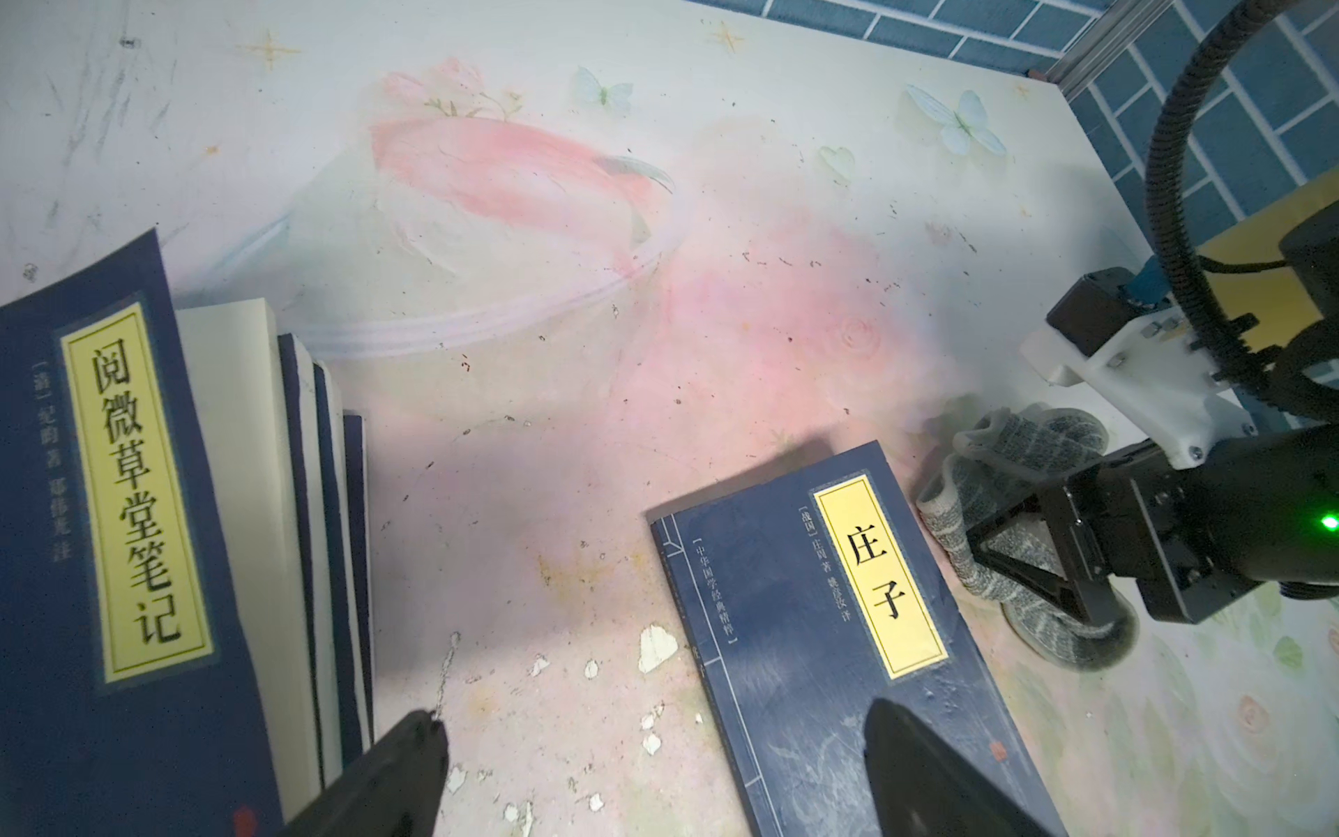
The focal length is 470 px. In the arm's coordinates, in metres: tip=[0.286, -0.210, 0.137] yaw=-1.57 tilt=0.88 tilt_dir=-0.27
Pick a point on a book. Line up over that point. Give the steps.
Book: pixel (816, 602)
Where the gripper would land: (566, 675)
Error right in the image ~ 0.115 m
Error up in the image ~ 0.029 m
Image right, in the arm's axes = (cos(yaw), sin(yaw)) = (cos(-1.57), sin(-1.57)) = (0.001, -1.000)
Image up, in the arm's axes = (-sin(yaw), cos(yaw)) = (1.000, 0.001)
Move = error right * image right + error up * image up = 0.115 * (0.001, -1.000) + 0.029 * (1.000, 0.001) = (0.029, -0.115) m
Target = tip + move = (0.286, -0.210) + (0.029, -0.115) = (0.315, -0.325) m
Length of the move = sqrt(0.029**2 + (-0.115)**2) = 0.119 m
Already lined up (within 0.02 m)? 0.119 >= 0.02, so no
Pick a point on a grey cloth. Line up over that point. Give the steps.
Grey cloth: pixel (1020, 448)
Where the gripper would land: (566, 675)
Error right in the image ~ 0.256 m
Error up in the image ~ 0.114 m
Image right, in the arm's axes = (cos(yaw), sin(yaw)) = (cos(-1.57), sin(-1.57)) = (0.001, -1.000)
Image up, in the arm's axes = (-sin(yaw), cos(yaw)) = (1.000, 0.001)
Move = error right * image right + error up * image up = 0.256 * (0.001, -1.000) + 0.114 * (1.000, 0.001) = (0.114, -0.256) m
Target = tip + move = (0.286, -0.210) + (0.114, -0.256) = (0.400, -0.466) m
Length of the move = sqrt(0.114**2 + (-0.256)**2) = 0.280 m
Already lined up (within 0.02 m)? 0.280 >= 0.02, so no
